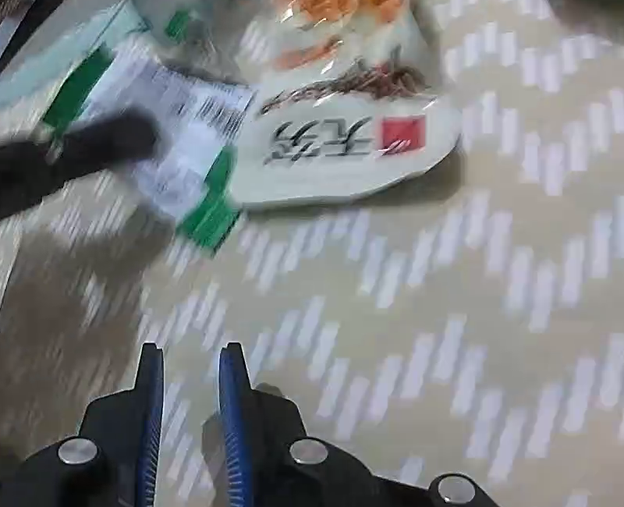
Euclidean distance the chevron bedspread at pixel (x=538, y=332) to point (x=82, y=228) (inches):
8
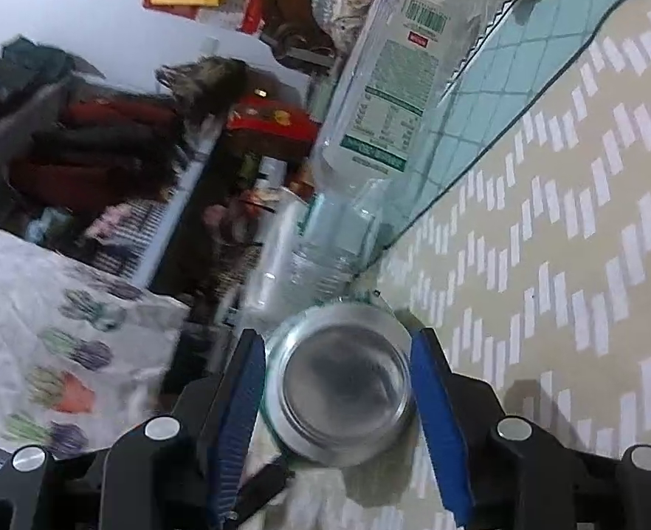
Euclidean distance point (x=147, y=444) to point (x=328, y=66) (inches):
87
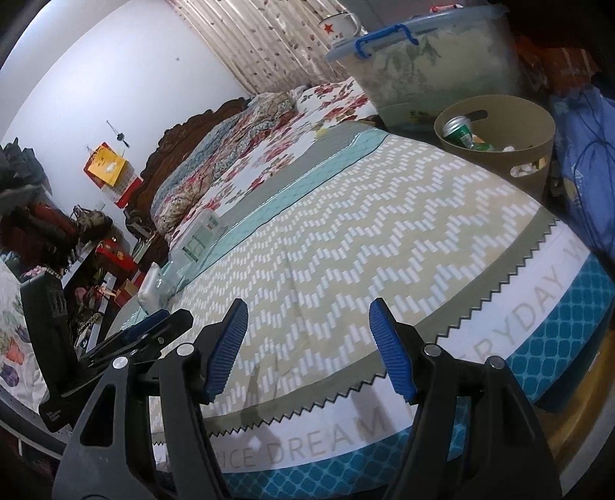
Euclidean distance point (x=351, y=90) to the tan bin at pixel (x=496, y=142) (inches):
36
